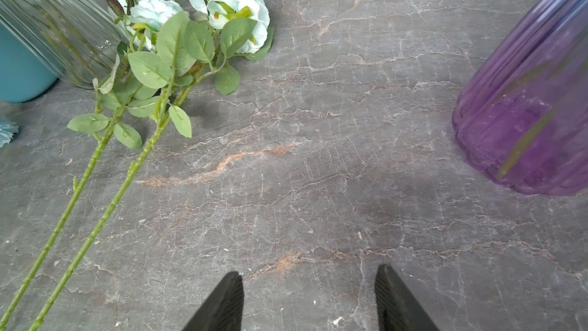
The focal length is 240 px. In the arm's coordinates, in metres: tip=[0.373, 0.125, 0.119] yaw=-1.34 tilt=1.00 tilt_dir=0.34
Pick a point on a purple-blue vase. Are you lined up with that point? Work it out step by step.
Purple-blue vase: at (554, 116)
Where the gripper would land if it went straight down: (329, 298)
Offset right in the picture ~ 0.150 m
Offset up in the picture ~ 0.091 m
Picture right, in the arm's axes = (cos(yaw), sin(yaw)) = (cos(-1.34), sin(-1.34)) = (0.229, -0.973)
Picture up, in the arm's axes = (-sin(yaw), cos(yaw)) = (0.973, 0.229)
Move = offset right * picture right + offset up * picture up = 0.150 * (0.229, -0.973) + 0.091 * (0.973, 0.229) = (0.123, -0.125) m
Goal = tip + move = (0.373, 0.125) + (0.123, -0.125) = (0.496, 0.000) m
Length of the move = sqrt(0.123**2 + (-0.125)**2) = 0.175 m
Lined up (within 0.02 m)? 0.175 >= 0.02, so no
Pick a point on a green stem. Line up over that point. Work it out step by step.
Green stem: at (77, 187)
Where the gripper would land if it went straight down: (329, 298)
Offset right in the picture ~ -0.268 m
Offset up in the picture ~ 0.096 m
Picture right, in the arm's axes = (cos(yaw), sin(yaw)) = (cos(-1.34), sin(-1.34)) = (0.229, -0.973)
Picture up, in the arm's axes = (-sin(yaw), cos(yaw)) = (0.973, 0.229)
Move = offset right * picture right + offset up * picture up = -0.268 * (0.229, -0.973) + 0.096 * (0.973, 0.229) = (0.032, 0.283) m
Goal = tip + move = (0.373, 0.125) + (0.032, 0.283) = (0.405, 0.408) m
Length of the move = sqrt(0.032**2 + 0.283**2) = 0.285 m
Lined up already (within 0.02 m)? 0.285 >= 0.02, so no
